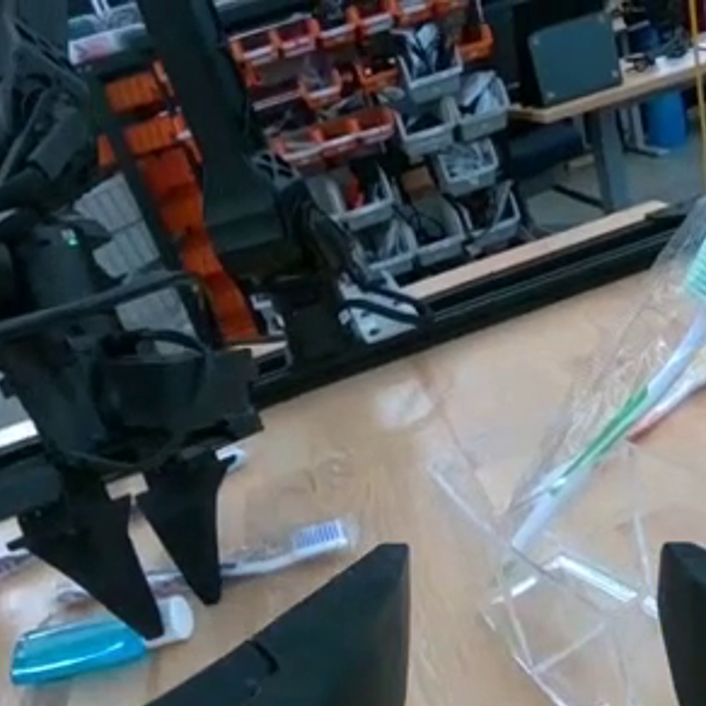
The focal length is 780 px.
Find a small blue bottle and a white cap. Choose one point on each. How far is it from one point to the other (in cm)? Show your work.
Small blue bottle: at (64, 651), depth ≈ 39.4 cm
White cap: at (177, 615), depth ≈ 40.2 cm
Gap across the image ≈ 5.8 cm
Depth gap = 40.2 - 39.4 = 0.8 cm
Distance = √(gap across the image² + depth gap²) = √(5.8² + 0.8²) = 5.9 cm
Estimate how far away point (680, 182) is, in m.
3.290
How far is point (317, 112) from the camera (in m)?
2.051
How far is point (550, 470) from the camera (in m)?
0.316
